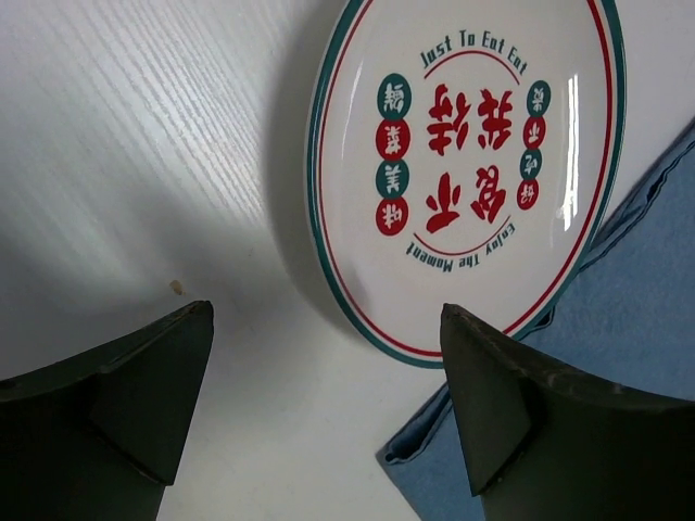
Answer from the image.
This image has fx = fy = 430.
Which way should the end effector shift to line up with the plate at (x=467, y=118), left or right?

Right, that's it.

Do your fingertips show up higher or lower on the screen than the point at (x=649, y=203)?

In the photo, the fingertips appear lower than the point at (x=649, y=203).

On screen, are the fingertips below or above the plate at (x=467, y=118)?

In the camera image, the fingertips are below the plate at (x=467, y=118).

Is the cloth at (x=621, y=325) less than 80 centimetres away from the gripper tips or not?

yes

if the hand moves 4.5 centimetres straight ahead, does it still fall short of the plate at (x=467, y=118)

yes

